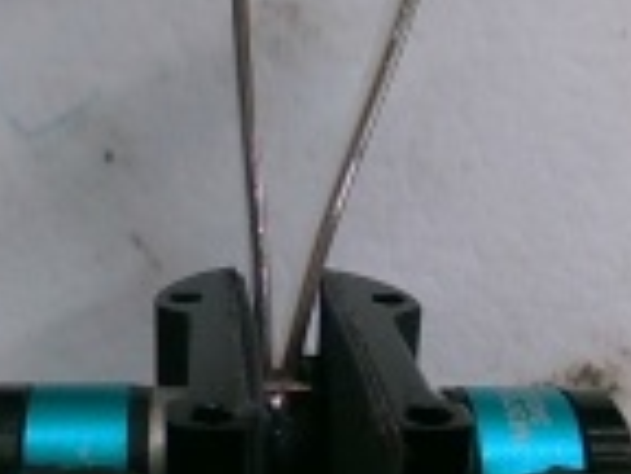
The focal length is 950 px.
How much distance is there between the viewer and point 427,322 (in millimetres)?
139

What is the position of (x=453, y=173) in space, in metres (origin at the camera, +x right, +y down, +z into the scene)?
(0.020, -0.009, 0.145)

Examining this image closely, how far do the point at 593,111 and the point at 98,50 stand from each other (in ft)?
0.245

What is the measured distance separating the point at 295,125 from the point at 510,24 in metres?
0.036

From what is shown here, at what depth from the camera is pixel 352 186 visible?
142 millimetres

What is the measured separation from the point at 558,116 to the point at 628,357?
0.037 metres

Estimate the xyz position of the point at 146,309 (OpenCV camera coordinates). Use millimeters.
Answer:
(-25, 11, 136)

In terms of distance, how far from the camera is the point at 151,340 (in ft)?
0.444

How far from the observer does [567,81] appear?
0.491ft

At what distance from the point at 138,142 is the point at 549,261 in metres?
0.063

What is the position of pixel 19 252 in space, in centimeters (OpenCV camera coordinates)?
(-4.4, 0.2, 13.7)

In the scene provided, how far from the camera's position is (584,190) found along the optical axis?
0.146 meters

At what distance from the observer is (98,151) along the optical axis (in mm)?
142

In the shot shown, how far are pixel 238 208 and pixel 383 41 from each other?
34 millimetres

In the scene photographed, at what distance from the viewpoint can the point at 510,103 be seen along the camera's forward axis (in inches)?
5.84

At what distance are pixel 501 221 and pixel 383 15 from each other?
36 millimetres

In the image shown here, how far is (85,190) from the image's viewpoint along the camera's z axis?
140mm

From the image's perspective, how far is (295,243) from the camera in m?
0.140
